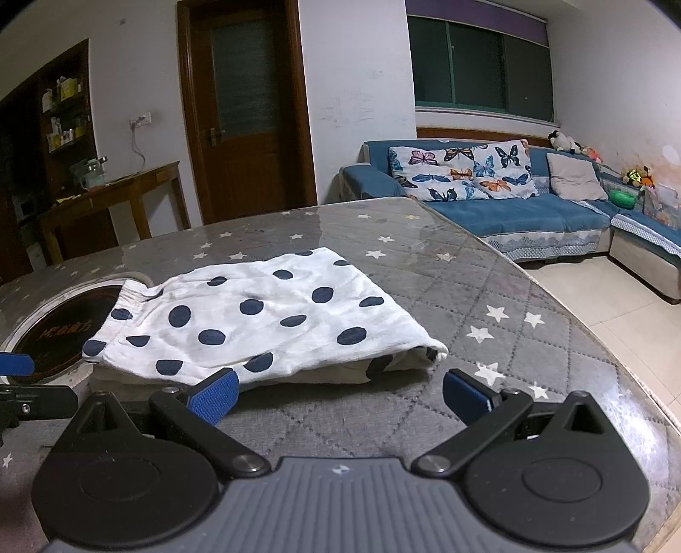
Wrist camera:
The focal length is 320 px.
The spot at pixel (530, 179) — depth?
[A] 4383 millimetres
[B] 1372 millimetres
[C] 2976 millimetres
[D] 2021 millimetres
[D]

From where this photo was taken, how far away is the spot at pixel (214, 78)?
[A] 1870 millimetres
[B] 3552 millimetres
[A]

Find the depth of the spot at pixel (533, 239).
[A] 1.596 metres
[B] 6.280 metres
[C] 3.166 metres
[A]

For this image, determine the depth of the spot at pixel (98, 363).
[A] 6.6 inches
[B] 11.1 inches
[A]

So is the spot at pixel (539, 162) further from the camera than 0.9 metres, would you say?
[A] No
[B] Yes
[B]

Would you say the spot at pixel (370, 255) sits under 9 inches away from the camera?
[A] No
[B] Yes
[A]

